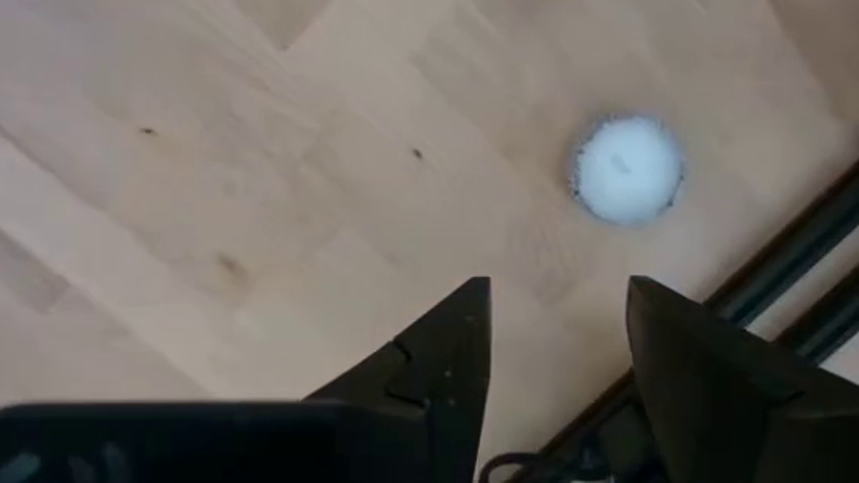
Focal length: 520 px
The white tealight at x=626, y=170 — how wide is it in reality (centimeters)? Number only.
5.9
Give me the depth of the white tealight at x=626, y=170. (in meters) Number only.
0.278
